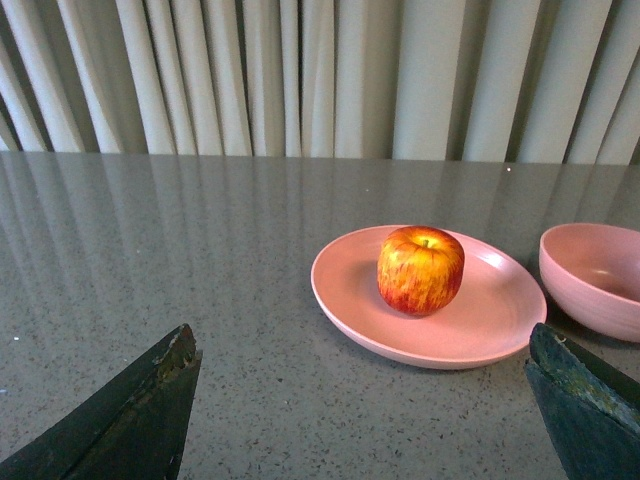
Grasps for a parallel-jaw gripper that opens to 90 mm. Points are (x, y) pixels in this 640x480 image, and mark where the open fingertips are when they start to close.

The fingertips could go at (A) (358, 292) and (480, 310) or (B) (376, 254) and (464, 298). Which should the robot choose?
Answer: B

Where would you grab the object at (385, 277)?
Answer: [[366, 265], [475, 282]]

